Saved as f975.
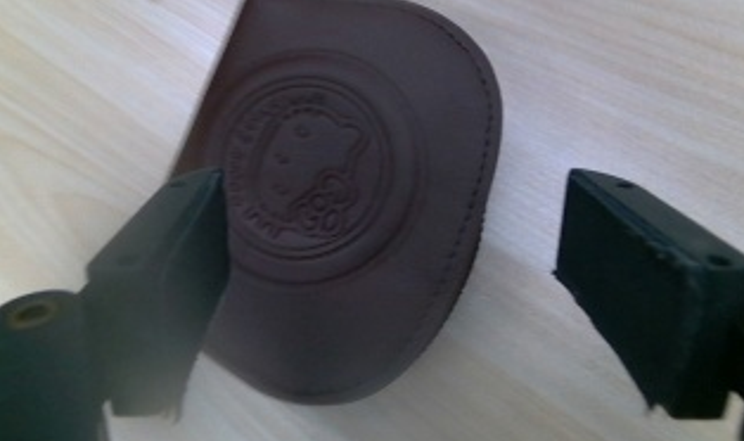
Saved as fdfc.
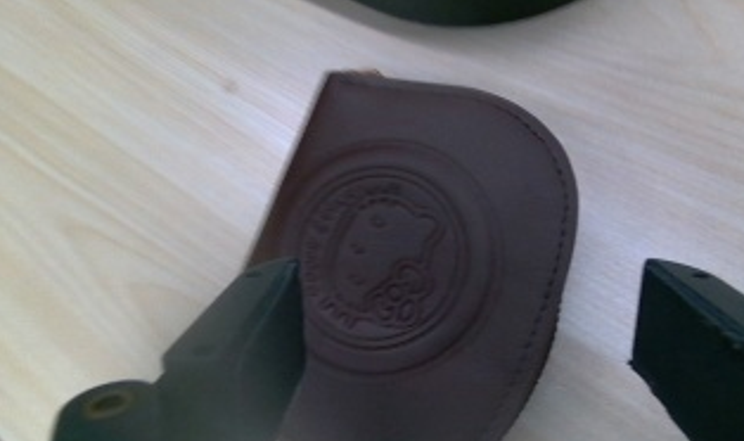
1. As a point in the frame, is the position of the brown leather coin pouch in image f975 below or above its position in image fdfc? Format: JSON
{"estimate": "above"}
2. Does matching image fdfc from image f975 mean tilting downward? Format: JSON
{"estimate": "no"}
